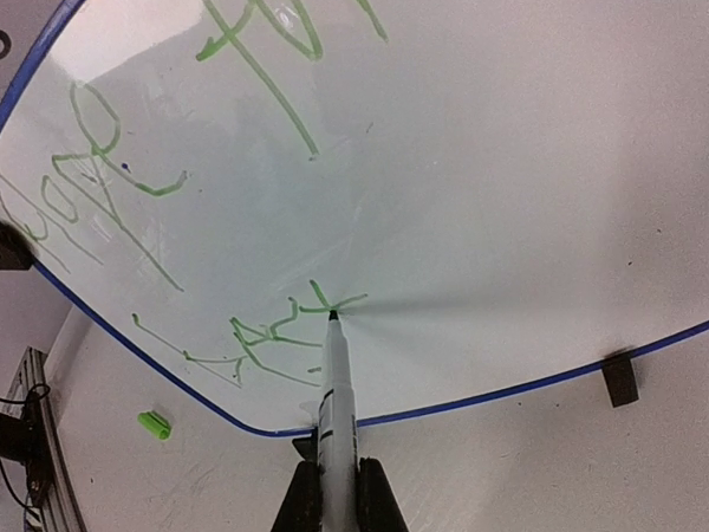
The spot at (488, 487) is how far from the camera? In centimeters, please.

16.8 centimeters

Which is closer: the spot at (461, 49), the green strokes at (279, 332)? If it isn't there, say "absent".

The spot at (461, 49)

